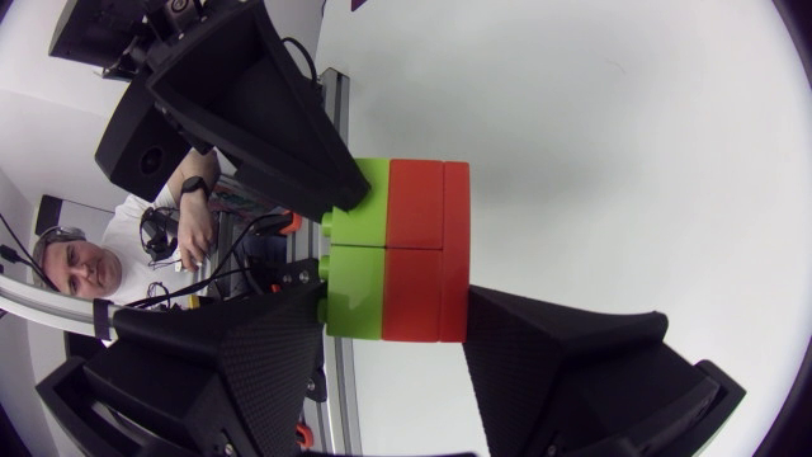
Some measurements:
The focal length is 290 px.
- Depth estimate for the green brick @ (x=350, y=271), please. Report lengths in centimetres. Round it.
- about 11 cm
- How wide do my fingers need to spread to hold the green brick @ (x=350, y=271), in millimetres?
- about 21 mm
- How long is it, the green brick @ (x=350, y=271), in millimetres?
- about 36 mm
